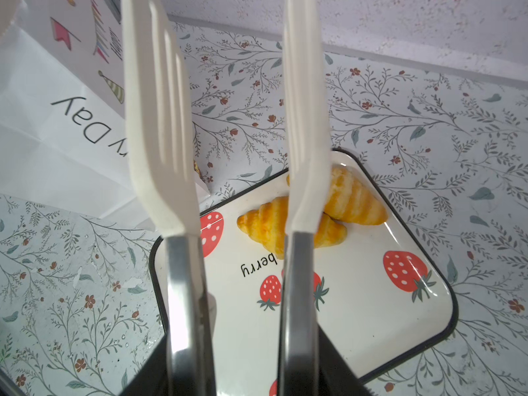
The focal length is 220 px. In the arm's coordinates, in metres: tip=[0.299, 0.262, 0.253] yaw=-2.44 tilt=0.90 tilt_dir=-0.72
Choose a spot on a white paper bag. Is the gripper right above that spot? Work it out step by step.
White paper bag: at (28, 136)
Where the gripper would land: (275, 304)
Gap right in the image: about -0.160 m
Gap up in the image: about 0.111 m
Image right, in the arm's axes = (cos(yaw), sin(yaw)) = (cos(-2.44), sin(-2.44)) = (-0.764, -0.645)
Image up, in the arm's axes = (-sin(yaw), cos(yaw)) = (0.645, -0.764)
Move = gap right * image right + gap up * image up = -0.160 * (-0.764, -0.645) + 0.111 * (0.645, -0.764) = (0.194, 0.018) m
New position = tip + move = (0.299, 0.262) + (0.194, 0.018) = (0.493, 0.280) m
Distance to move = sqrt(0.194^2 + 0.018^2) = 0.195 m
Lined up (within 0.02 m)? 0.195 >= 0.02, so no
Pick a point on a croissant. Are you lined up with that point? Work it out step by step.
Croissant: at (262, 223)
Where the gripper would land: (275, 304)
Gap right in the image: about -0.010 m
Gap up in the image: about 0.095 m
Image right, in the arm's axes = (cos(yaw), sin(yaw)) = (cos(-2.44), sin(-2.44)) = (-0.764, -0.645)
Image up, in the arm's axes = (-sin(yaw), cos(yaw)) = (0.645, -0.764)
Move = gap right * image right + gap up * image up = -0.010 * (-0.764, -0.645) + 0.095 * (0.645, -0.764) = (0.069, -0.066) m
New position = tip + move = (0.299, 0.262) + (0.069, -0.066) = (0.368, 0.196) m
Distance to move = sqrt(0.069^2 + (-0.066)^2) = 0.095 m
Lined up (within 0.02 m)? 0.095 >= 0.02, so no
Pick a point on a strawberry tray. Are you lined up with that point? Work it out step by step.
Strawberry tray: at (385, 316)
Where the gripper would land: (275, 304)
Gap right in the image: about 0.137 m
Gap up in the image: about -0.015 m
Image right, in the arm's axes = (cos(yaw), sin(yaw)) = (cos(-2.44), sin(-2.44)) = (-0.764, -0.645)
Image up, in the arm's axes = (-sin(yaw), cos(yaw)) = (0.645, -0.764)
Move = gap right * image right + gap up * image up = 0.137 * (-0.764, -0.645) + (-0.015) * (0.645, -0.764) = (-0.114, -0.077) m
New position = tip + move = (0.299, 0.262) + (-0.114, -0.077) = (0.185, 0.185) m
Distance to move = sqrt((-0.114)^2 + (-0.077)^2) = 0.138 m
Lined up (within 0.02 m)? 0.138 >= 0.02, so no
